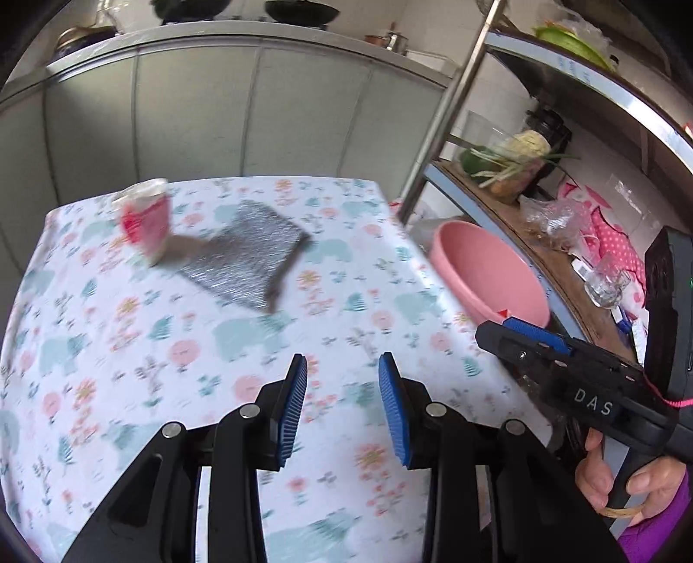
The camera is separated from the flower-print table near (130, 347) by 6.1 in.
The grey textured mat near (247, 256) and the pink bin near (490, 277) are 17.0 in apart.
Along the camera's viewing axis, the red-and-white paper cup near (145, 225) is 6.6 in out.
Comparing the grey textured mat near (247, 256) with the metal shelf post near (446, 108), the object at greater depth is the metal shelf post.
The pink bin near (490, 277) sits 18.1 in from the camera.
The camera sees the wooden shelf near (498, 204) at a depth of 19.2 in.
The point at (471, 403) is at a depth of 8.0 in.
